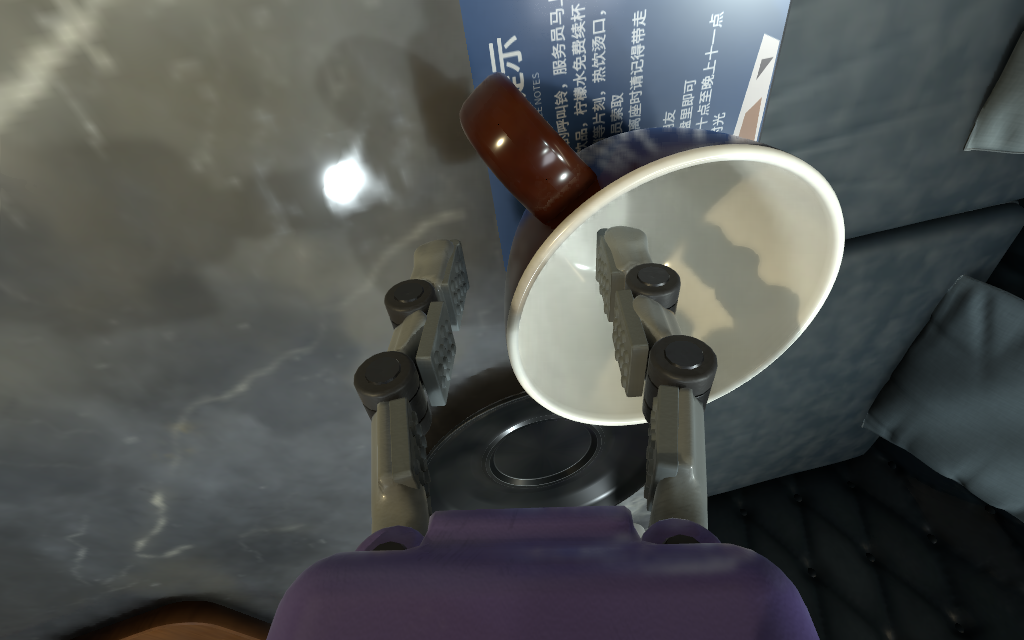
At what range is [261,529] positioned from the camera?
30.1 centimetres

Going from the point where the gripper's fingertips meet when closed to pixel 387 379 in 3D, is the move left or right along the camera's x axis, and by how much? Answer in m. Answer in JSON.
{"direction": "left", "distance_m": 0.030}

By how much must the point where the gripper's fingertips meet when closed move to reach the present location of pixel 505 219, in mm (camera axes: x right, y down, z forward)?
(-8, -31, 59)

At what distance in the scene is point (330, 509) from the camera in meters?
0.301

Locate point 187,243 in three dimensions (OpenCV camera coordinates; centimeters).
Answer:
(-11.9, -2.8, 17.1)

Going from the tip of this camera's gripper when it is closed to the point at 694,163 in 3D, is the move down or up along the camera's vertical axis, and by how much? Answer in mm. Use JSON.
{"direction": "up", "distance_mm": 27}

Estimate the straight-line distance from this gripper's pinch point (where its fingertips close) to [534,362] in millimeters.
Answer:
42

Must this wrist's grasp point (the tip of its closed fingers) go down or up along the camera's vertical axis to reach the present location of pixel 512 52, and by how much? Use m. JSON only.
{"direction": "up", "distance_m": 0.076}

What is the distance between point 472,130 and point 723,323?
127 millimetres

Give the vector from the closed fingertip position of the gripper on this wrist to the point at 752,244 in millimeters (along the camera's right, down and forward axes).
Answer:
(82, -18, 40)

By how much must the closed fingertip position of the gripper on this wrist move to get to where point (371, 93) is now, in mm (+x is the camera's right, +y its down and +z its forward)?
(-51, -63, 21)

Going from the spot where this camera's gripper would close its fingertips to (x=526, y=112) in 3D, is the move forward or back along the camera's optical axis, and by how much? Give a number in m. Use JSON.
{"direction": "back", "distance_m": 0.027}

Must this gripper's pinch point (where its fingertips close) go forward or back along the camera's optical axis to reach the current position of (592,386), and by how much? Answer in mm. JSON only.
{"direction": "forward", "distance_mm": 51}

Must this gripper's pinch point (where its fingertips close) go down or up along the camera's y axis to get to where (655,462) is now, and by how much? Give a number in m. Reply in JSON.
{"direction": "down", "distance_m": 0.034}

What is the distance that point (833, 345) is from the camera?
2.706 feet

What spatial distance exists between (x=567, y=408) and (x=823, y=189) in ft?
0.327

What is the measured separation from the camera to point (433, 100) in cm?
15.6

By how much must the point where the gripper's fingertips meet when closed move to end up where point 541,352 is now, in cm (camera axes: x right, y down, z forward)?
(0.6, 2.2, 4.3)

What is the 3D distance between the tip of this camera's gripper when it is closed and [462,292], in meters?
0.020

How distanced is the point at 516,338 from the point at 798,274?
0.324ft
